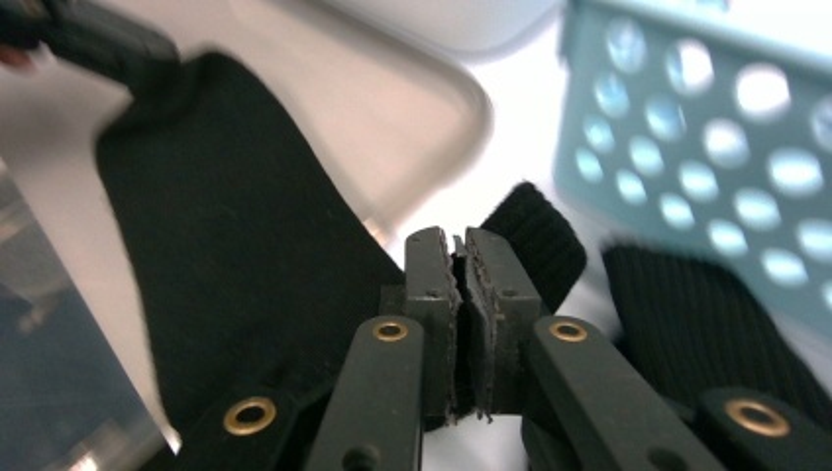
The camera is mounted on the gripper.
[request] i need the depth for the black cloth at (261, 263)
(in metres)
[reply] Approximately 0.152 metres.
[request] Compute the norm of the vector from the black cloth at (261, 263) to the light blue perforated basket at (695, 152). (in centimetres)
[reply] Approximately 13.8 centimetres.
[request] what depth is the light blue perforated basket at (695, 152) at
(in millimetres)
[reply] Approximately 109 millimetres.
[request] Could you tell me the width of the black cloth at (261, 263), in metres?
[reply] Approximately 0.083 metres.
